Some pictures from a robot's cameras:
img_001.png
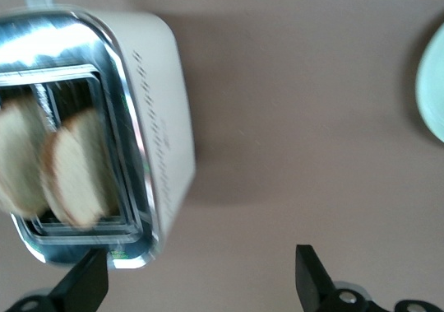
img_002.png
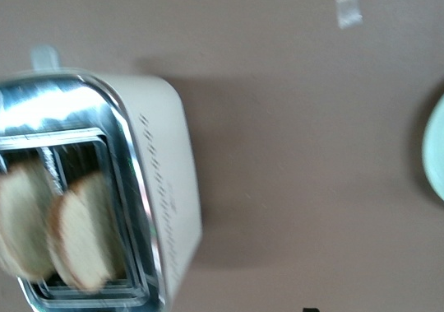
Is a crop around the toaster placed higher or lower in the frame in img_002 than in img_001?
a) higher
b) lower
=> b
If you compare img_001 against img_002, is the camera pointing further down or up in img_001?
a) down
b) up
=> a
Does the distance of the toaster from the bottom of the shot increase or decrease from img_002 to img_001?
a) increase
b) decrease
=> a
